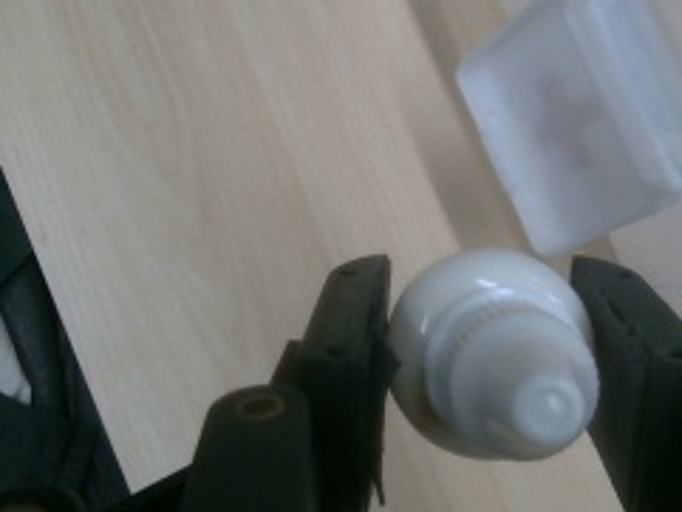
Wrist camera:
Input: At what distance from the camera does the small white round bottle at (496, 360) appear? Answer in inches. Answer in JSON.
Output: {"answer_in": 2.9}
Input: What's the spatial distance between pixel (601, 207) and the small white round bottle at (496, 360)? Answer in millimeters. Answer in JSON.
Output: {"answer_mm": 112}
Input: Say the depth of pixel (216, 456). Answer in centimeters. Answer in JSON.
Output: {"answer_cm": 6.4}
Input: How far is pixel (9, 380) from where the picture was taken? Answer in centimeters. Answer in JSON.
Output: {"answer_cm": 34.2}
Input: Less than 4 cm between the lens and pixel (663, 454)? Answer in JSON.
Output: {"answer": false}
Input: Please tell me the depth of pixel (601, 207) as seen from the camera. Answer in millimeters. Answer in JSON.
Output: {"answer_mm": 167}
